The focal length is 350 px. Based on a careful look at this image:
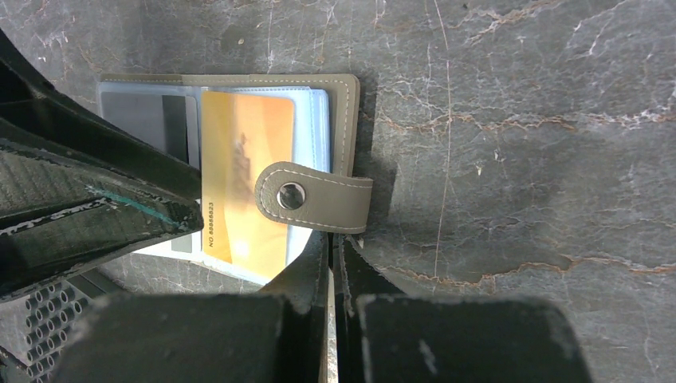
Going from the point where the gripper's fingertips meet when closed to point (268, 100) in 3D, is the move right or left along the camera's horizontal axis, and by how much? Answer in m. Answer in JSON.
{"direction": "left", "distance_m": 0.027}

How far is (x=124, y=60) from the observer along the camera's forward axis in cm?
20.1

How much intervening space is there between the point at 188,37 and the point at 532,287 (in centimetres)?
19.3

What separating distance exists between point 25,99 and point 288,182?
0.402 ft

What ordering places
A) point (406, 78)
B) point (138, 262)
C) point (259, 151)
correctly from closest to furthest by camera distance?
point (406, 78) < point (259, 151) < point (138, 262)

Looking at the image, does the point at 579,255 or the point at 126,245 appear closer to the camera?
the point at 579,255

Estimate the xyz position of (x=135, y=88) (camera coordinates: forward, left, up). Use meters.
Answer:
(0.176, 0.103, 0.053)

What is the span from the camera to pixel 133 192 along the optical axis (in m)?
0.132

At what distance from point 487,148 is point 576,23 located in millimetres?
45

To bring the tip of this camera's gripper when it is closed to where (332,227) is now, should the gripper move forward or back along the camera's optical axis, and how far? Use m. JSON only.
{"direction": "back", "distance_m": 0.028}

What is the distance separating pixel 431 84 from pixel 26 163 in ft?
0.473

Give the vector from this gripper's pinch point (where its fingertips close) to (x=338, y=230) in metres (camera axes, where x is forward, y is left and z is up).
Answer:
(-0.027, -0.002, 0.003)

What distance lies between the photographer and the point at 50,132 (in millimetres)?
149

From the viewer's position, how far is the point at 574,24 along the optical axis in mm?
106

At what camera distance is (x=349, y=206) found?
0.121 m

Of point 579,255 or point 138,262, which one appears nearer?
point 579,255

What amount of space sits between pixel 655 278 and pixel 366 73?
0.119 metres

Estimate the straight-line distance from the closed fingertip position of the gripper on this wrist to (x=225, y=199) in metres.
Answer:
0.056

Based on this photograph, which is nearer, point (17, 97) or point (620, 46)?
point (620, 46)

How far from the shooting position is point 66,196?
0.406ft

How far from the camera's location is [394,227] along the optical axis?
0.468ft

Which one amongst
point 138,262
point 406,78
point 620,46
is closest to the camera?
point 620,46

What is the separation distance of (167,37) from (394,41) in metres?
0.127

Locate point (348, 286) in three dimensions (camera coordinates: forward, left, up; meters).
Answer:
(0.083, -0.003, -0.022)

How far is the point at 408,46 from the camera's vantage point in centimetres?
12.9

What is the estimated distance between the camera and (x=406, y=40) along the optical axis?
129 millimetres

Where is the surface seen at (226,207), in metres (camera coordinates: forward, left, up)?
(0.167, 0.053, -0.007)
